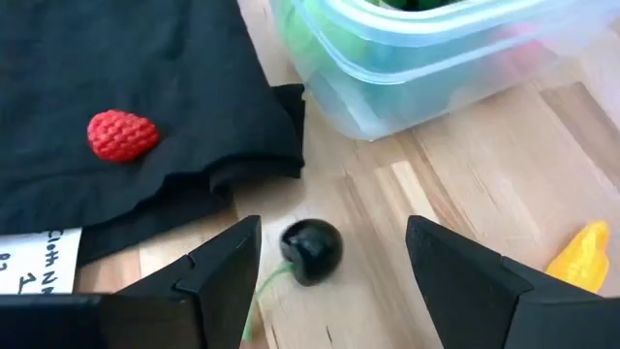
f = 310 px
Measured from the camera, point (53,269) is 5.0 inches away.
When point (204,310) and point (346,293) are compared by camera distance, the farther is point (346,293).
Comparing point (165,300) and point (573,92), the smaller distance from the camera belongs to point (165,300).
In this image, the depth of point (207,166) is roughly 4.7 inches.
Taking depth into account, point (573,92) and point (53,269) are 11.1 inches apart.
